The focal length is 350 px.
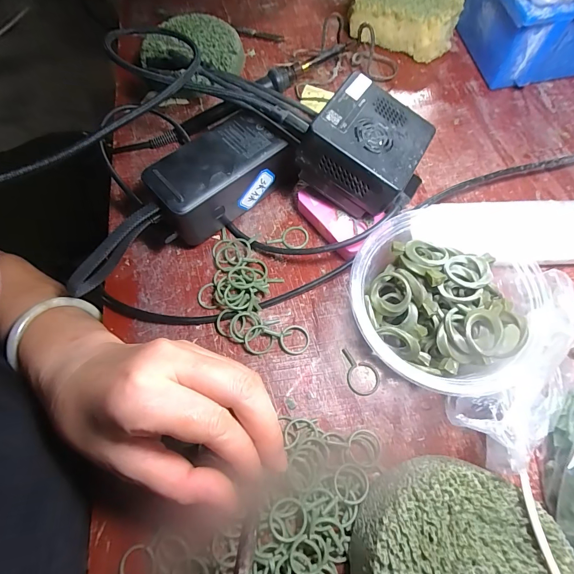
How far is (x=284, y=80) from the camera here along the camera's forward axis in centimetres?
33.0

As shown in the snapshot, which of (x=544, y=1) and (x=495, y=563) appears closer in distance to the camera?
(x=495, y=563)

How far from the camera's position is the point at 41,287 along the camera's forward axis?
0.29 m

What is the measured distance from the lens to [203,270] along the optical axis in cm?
29.1

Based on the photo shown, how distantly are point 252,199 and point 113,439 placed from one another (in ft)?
0.65

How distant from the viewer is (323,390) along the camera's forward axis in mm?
254

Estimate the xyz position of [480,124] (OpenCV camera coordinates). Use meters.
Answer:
(0.186, -0.157, 0.336)

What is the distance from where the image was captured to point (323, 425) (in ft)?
0.81

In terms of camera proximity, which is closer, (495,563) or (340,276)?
(495,563)

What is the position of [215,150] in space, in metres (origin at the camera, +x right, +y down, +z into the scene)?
(-0.055, -0.105, 0.269)

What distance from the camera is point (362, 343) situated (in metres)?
0.27

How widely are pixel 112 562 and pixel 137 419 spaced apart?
12.7 centimetres

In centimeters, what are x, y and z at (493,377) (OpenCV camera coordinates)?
(11.3, 4.9, 19.6)

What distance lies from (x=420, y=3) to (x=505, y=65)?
0.10 meters

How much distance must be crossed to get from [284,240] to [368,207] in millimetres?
76

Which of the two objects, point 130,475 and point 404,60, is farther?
point 404,60

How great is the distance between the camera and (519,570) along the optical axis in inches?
6.85

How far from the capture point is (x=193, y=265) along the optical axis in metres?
0.29

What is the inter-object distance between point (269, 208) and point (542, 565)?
0.28 metres

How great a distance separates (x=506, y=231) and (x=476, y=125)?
5.23 inches

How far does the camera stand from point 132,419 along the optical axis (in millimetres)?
166

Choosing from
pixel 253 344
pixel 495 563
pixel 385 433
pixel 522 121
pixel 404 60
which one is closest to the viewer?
pixel 495 563

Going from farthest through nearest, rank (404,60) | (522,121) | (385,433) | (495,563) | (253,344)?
(404,60), (522,121), (253,344), (385,433), (495,563)
